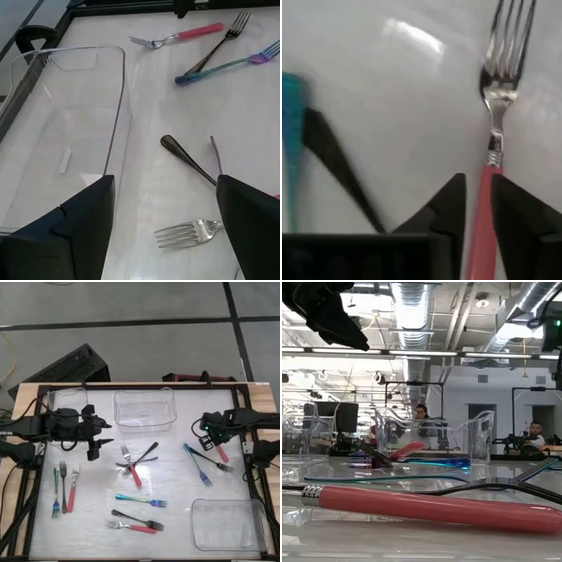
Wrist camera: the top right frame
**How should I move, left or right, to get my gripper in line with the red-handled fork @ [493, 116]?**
Right

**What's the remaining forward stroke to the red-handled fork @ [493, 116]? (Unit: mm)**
67 mm

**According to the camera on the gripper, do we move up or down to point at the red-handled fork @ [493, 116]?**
Up

